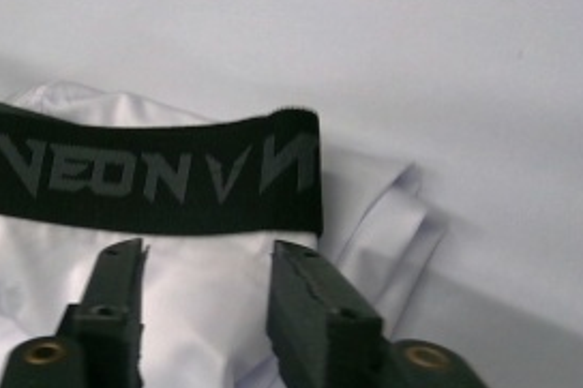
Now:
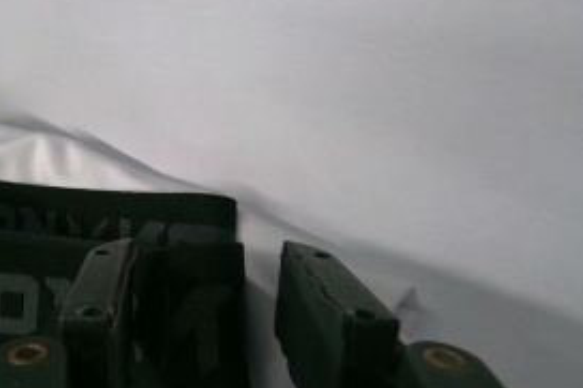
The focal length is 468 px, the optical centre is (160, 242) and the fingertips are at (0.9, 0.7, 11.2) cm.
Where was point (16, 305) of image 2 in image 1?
[116, 173]
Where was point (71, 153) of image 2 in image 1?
[149, 106]
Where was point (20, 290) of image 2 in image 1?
[121, 162]
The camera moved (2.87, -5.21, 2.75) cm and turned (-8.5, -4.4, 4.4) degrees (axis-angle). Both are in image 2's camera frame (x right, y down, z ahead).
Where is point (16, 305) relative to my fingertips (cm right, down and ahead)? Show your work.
Match in image 1: (116, 173)
Lens distortion: small
Without the rotation = (116, 173) rotated by (8.5, 4.4, -4.4) degrees = (143, 103)
Shift in y = 103 - 305 = -202 px
Pixels from centre = 103 - 242 = -139 px
Depth = (focal length * move down - pixels from centre * move ahead) / shift = (468 * (-5.21) - (-139) * 2.75) / (-202) = (-2438.28 - (-382.25)) / (-202) = -2056.03 / (-202) = 10.2 cm
Right of the camera = (x - centre x) * depth / focal length = (16 - 160) * 10.2 / 468 = -3.1 cm
Down from the camera = (y - centre y) * depth / focal length = (305 - 242) * 10.2 / 468 = 1.4 cm
From the fingertips = (right, down, depth) - fingertips = (-3.1, 1.4, 10.2) - (0.9, 0.7, 11.2) = (-4.0, 0.7, -1.0) cm
Is that point where the fingertips would close? maybe
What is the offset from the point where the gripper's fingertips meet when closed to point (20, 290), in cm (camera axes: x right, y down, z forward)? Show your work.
Match in image 1: (121, 162)
Lens distortion: small
Without the rotation = (121, 162) rotated by (8.5, 4.4, -4.4) degrees = (147, 91)
Shift in y = 91 - 290 = -199 px
Pixels from centre = 91 - 242 = -151 px
Depth = (focal length * move down - pixels from centre * move ahead) / shift = (468 * (-5.21) - (-151) * 2.75) / (-199) = (-2438.28 - (-415.25)) / (-199) = -2023.03 / (-199) = 10.2 cm
Right of the camera = (x - centre x) * depth / focal length = (20 - 160) * 10.2 / 468 = -3.1 cm
Down from the camera = (y - centre y) * depth / focal length = (290 - 242) * 10.2 / 468 = 1.0 cm
From the fingertips = (right, down, depth) - fingertips = (-3.1, 1.0, 10.2) - (0.9, 0.7, 11.2) = (-4.0, 0.3, -1.0) cm
Is that point where the fingertips would close? maybe
